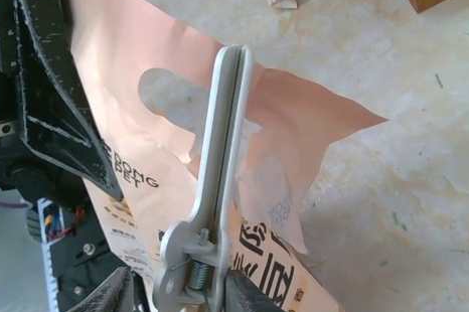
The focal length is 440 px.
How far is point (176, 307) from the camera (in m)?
0.158
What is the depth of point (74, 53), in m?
0.239
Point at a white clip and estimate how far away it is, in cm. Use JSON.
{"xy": [196, 241], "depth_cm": 15.0}
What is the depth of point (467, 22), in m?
0.381
